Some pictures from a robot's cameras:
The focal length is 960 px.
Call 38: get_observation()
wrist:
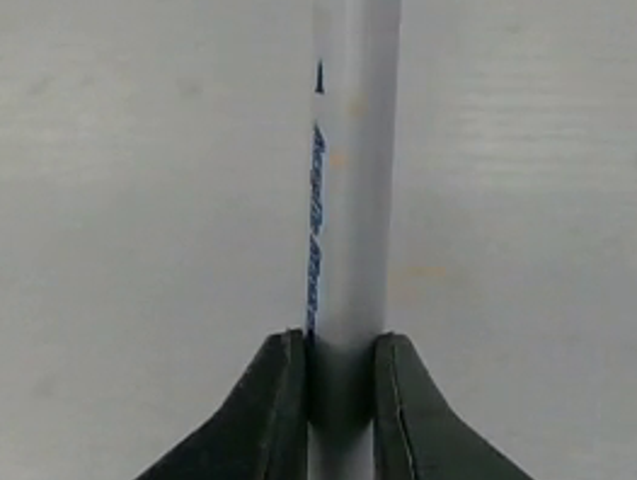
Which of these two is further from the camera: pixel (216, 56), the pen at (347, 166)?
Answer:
pixel (216, 56)
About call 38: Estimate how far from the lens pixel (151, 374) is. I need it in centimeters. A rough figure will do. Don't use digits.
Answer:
twenty-seven centimetres
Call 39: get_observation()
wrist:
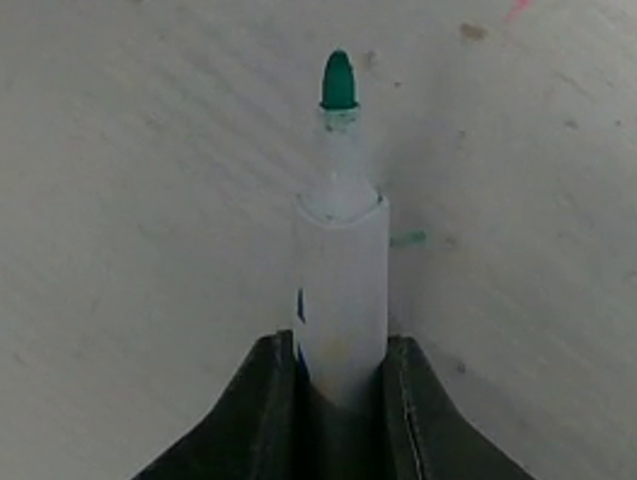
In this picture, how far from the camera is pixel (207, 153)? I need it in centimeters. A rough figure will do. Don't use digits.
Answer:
fifteen centimetres
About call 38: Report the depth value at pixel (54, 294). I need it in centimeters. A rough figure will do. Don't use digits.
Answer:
twenty-eight centimetres
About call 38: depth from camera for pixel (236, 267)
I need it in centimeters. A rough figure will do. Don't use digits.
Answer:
twenty-seven centimetres
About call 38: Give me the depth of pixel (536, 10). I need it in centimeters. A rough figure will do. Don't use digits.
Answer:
twenty-six centimetres
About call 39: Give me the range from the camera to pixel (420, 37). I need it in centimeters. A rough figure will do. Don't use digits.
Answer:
fourteen centimetres
